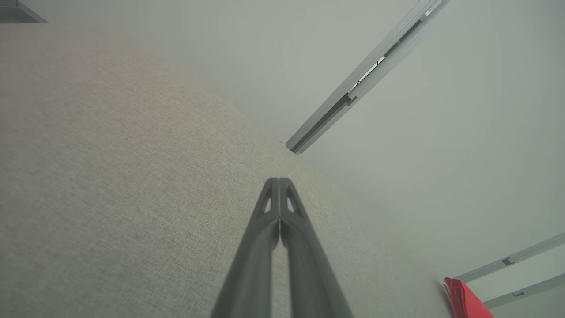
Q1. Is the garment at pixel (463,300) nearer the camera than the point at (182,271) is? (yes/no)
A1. no

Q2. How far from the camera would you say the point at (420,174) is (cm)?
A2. 75.1 centimetres

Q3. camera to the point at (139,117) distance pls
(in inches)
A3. 9.4 inches

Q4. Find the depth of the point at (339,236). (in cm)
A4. 33.4 centimetres

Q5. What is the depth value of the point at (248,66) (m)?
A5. 0.641 metres

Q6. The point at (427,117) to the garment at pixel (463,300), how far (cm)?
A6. 49.2 centimetres

